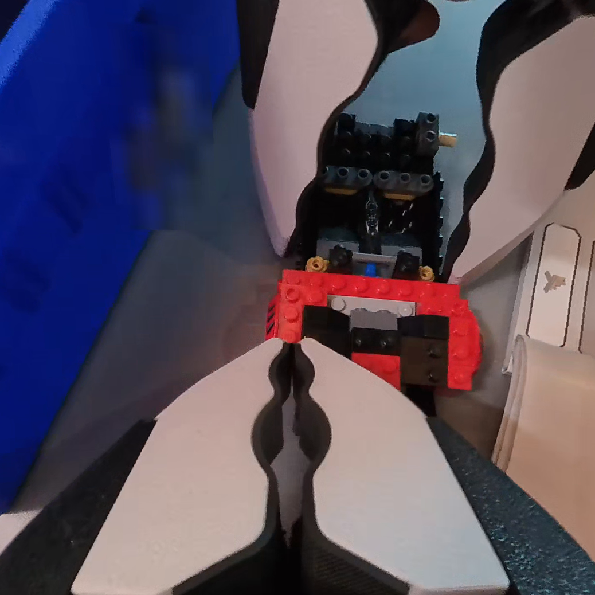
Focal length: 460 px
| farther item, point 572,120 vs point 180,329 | point 180,329 |
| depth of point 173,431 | 8.9 centimeters |
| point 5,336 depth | 10.6 centimeters |
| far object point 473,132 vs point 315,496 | point 473,132 |
